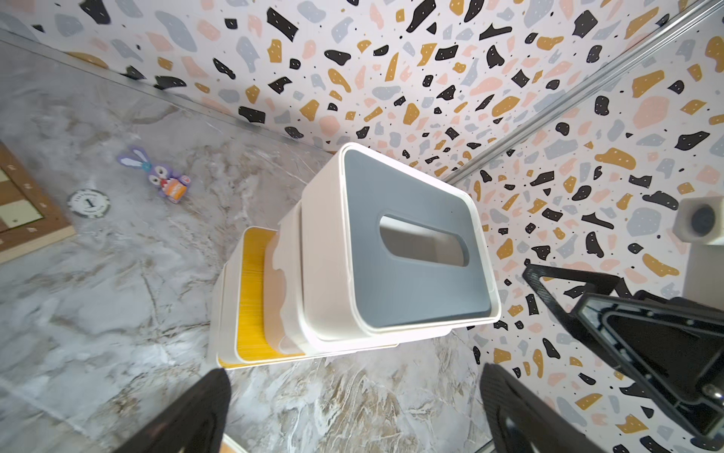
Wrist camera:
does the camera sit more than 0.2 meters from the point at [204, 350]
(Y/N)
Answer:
Y.
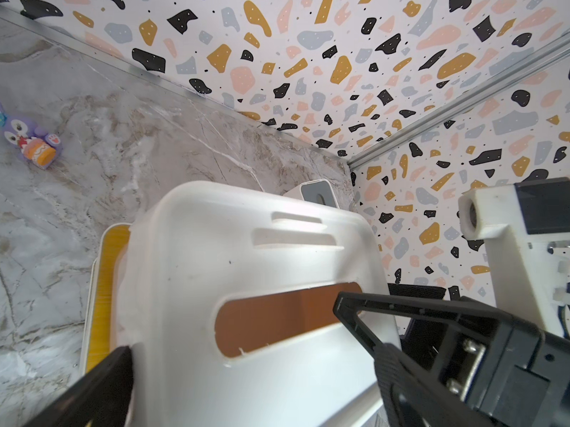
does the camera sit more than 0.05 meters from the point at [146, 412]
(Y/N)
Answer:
Y.
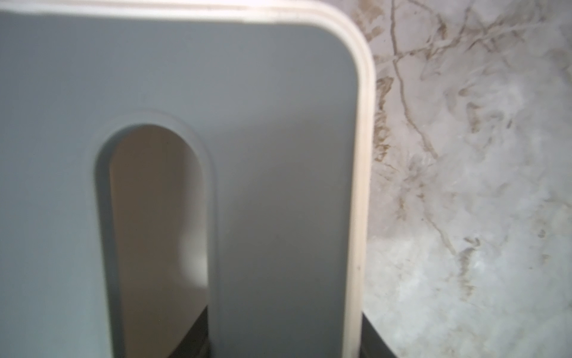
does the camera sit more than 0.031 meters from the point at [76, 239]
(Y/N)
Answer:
Y.
